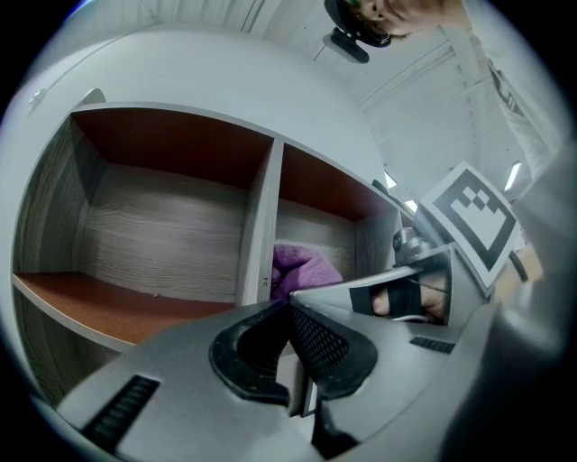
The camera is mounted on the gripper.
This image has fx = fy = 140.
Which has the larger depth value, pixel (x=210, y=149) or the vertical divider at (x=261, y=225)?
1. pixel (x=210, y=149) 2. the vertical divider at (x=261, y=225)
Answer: 1
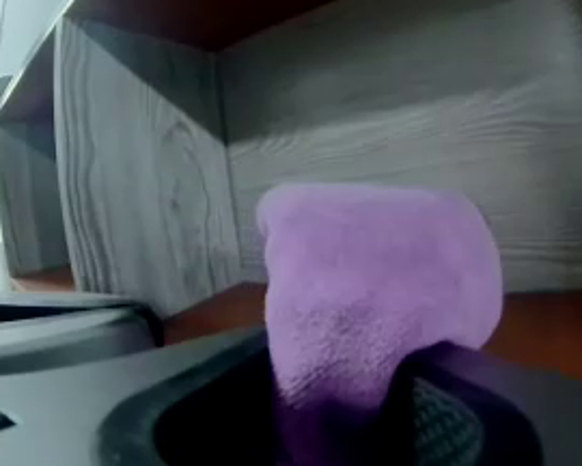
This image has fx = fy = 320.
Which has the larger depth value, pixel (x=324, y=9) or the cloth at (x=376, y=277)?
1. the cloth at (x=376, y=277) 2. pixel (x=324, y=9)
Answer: 2
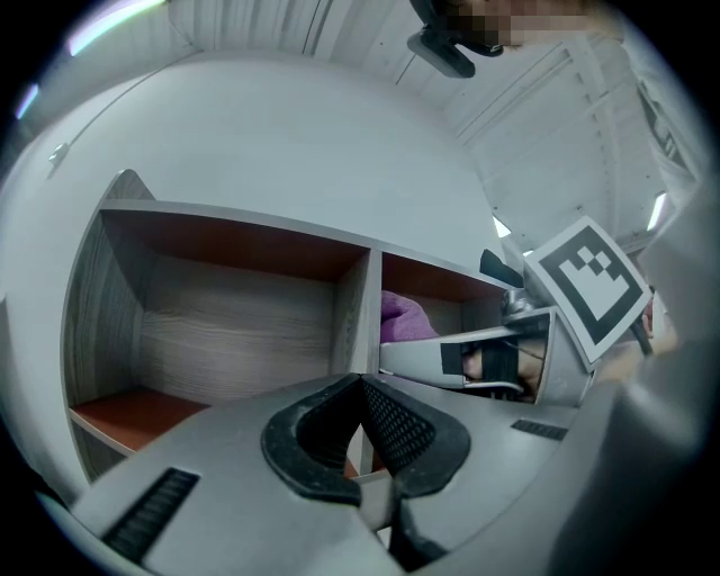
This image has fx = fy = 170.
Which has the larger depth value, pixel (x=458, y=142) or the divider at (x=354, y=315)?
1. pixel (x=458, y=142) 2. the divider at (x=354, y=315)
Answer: 1
